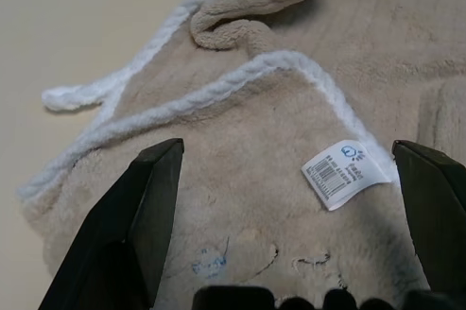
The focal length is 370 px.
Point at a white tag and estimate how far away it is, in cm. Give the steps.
Position in the image: (346, 171)
Edges: (316, 192), (371, 156)
Apparent span = sqrt((371 - 316)^2 + (192 - 156)^2) = 66 px
True span ≈ 2.8 cm
Depth = focal length * true span / apparent span = 370 * 2.8 / 66 = 15.7 cm
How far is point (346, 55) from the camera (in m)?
0.217
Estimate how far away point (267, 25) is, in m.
0.234
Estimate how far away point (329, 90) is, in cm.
18.1
